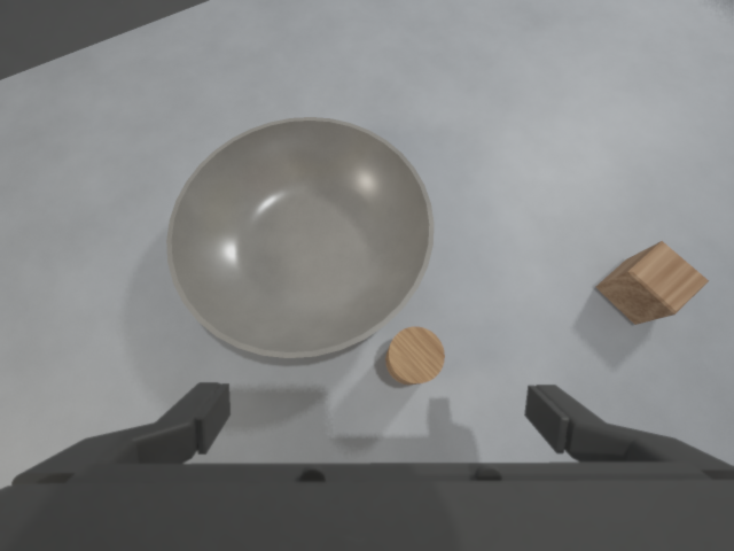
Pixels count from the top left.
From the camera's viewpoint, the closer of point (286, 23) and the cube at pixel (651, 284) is the cube at pixel (651, 284).
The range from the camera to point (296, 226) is 25 centimetres.
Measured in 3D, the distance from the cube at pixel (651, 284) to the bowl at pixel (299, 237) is 22 centimetres.
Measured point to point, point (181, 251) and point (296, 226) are 8 centimetres apart.
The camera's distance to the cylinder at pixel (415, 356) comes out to 18 centimetres.
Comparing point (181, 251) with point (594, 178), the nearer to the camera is point (181, 251).
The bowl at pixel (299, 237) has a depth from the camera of 24 centimetres.
